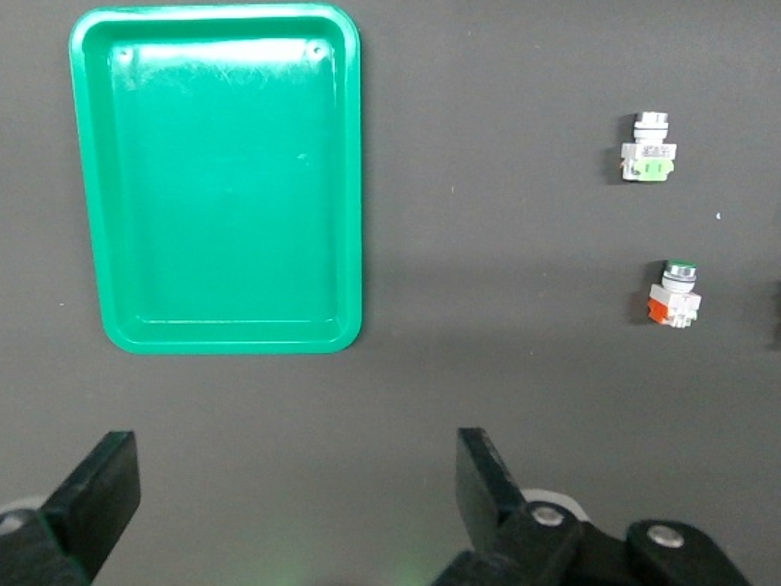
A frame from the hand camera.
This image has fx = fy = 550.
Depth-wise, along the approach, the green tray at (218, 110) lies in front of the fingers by 0.39m.
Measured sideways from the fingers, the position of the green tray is 0.10m to the left.
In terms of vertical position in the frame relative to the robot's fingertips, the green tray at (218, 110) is further up.
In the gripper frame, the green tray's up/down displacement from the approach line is 0.17m up.
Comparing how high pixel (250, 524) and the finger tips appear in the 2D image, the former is lower.
